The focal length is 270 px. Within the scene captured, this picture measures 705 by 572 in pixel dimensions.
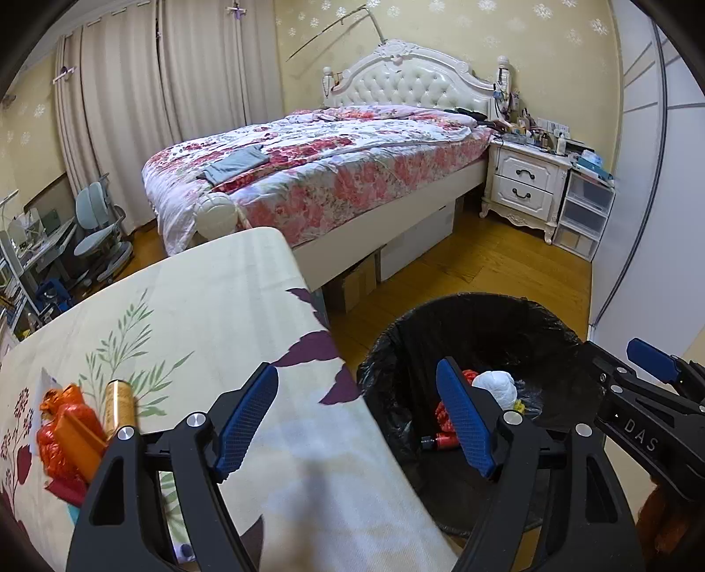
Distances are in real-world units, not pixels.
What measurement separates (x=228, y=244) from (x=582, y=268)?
1761 millimetres

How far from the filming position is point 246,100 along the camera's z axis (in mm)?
2178

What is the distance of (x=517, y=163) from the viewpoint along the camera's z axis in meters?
1.253

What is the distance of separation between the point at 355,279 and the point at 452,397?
92.5cm

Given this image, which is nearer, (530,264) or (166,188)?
(166,188)

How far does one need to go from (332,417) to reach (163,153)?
198.9 centimetres

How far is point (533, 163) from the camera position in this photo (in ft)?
3.858

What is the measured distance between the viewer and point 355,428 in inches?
5.61

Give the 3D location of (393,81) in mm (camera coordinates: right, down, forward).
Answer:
(335, -1820, 1747)

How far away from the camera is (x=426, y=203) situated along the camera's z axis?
42.96 inches

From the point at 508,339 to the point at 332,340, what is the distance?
250mm

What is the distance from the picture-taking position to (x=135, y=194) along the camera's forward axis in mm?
1827

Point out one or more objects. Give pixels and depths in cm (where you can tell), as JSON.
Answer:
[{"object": "floral quilt", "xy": [331, 167], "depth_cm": 66.0}, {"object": "bin", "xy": [485, 304], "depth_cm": 30.6}, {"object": "gold bottle", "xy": [119, 405]}, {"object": "orange wrapper", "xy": [66, 427]}, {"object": "cloth-covered table", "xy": [220, 308], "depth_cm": 22.0}, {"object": "wad", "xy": [496, 387]}]

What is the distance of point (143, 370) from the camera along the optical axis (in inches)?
6.62

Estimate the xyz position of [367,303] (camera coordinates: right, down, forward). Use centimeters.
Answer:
(5.5, 3.3, 111.0)

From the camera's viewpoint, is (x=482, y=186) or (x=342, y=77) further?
(x=342, y=77)

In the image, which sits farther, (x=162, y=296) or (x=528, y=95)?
(x=528, y=95)

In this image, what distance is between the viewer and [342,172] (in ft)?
2.244
